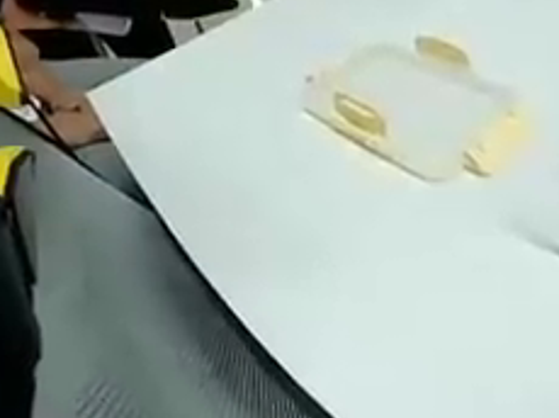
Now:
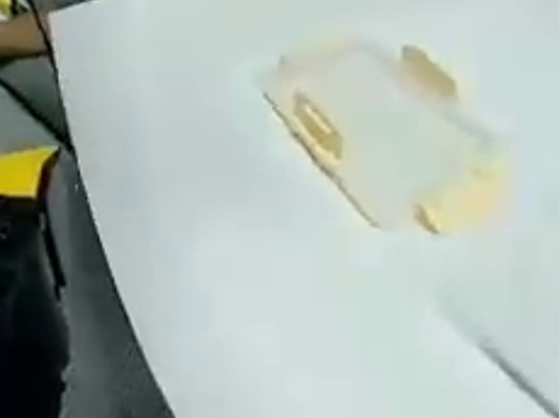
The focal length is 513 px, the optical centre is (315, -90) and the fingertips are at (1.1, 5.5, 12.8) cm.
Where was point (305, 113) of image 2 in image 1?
[345, 107]
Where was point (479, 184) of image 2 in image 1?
[513, 121]
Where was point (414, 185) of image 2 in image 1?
[458, 139]
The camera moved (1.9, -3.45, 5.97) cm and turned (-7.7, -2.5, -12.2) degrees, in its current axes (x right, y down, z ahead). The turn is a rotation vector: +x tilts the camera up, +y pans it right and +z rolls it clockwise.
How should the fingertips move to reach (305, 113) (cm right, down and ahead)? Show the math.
Same point in image 1: (345, 107)
Lens distortion: significant, but it mostly cancels in the depth
Corrected for the turn = (345, 107) rotated by (7.7, 2.5, 12.2) degrees = (332, 36)
Disparity in y = 36 − 113 = -77 px
Pixels from centre = 36 − (-90) = 126 px
Depth = (focal length × move down − pixels from centre × move ahead) / disparity = (513 × (-3.45) − 126 × 5.97) / (-77) = (-1769.85 − 752.22) / (-77) = -2522.07 / (-77) = 32.8 cm
Right of the camera ≈ -0.7 cm
Down from the camera ≈ 13.7 cm
From the fingertips = (right, down, depth) − fingertips = (-0.7, 13.7, 32.8) − (1.1, 5.5, 12.8) = (-1.8, 8.2, 20.0) cm
Would the fingertips close on that exact spot? no
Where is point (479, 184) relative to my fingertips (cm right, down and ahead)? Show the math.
Same point in image 1: (513, 121)
Lens distortion: too large to triangulate
Depth ≈ 28.3 cm
Right of the camera ≈ 10.5 cm
Down from the camera ≈ 17.6 cm
From the fingertips = (right, down, depth) − fingertips = (10.5, 17.6, 28.3) − (1.1, 5.5, 12.8) = (9.4, 12.1, 15.5) cm
Would the fingertips close on that exact spot? no
